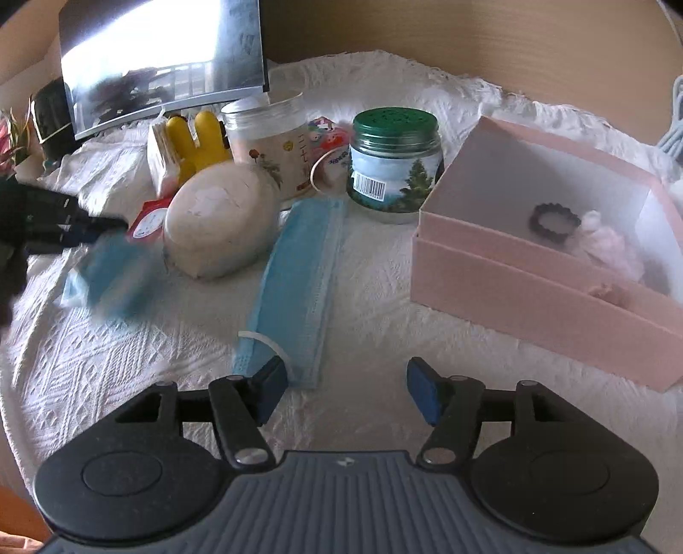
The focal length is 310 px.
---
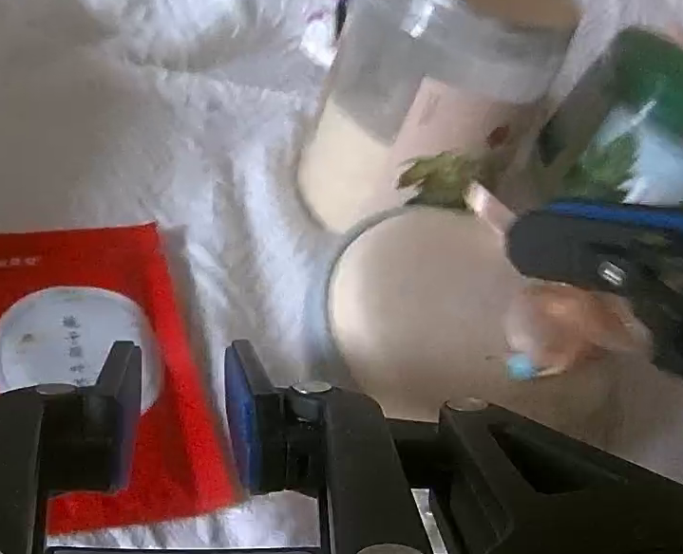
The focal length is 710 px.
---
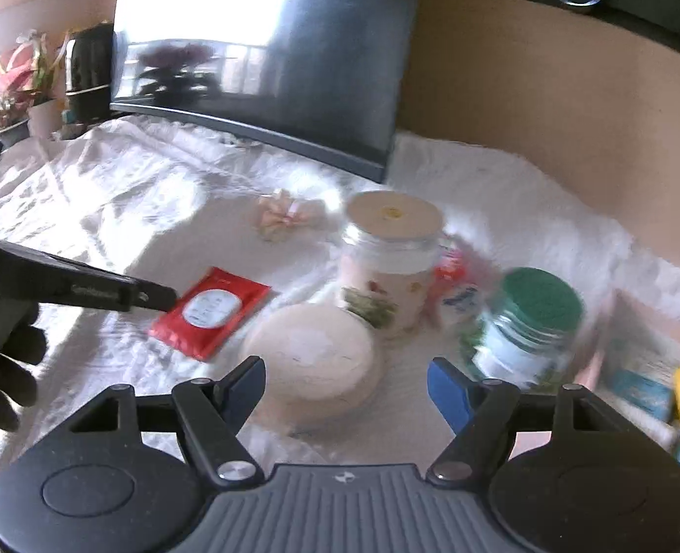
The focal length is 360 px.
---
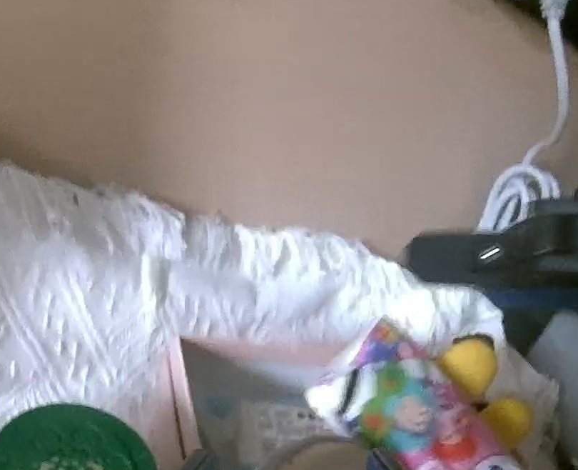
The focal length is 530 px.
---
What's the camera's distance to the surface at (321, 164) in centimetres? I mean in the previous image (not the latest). About 44.8 centimeters.
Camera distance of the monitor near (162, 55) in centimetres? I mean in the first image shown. Approximately 32.4 centimeters.
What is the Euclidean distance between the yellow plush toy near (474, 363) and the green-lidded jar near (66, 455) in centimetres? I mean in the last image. About 20.4 centimeters.
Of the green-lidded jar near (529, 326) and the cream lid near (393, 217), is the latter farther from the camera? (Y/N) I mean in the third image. Y
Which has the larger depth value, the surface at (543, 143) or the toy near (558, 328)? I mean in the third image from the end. The surface at (543, 143) is further away.
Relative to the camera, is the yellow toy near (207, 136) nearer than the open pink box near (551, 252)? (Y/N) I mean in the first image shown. N
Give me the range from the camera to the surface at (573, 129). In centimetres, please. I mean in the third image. Looks like 30.8 centimeters.
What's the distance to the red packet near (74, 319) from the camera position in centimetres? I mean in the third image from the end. 19.1 centimeters.
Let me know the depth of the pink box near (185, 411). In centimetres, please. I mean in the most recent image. I'd estimate 22.7 centimeters.
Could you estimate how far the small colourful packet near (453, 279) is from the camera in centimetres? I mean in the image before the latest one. About 30.4 centimeters.
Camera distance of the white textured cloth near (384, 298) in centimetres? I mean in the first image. Maybe 20.1 centimeters.
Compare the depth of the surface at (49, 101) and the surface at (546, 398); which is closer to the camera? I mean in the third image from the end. It looks like the surface at (546, 398) is nearer.
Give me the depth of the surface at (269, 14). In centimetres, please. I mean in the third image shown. It's about 33.6 centimeters away.
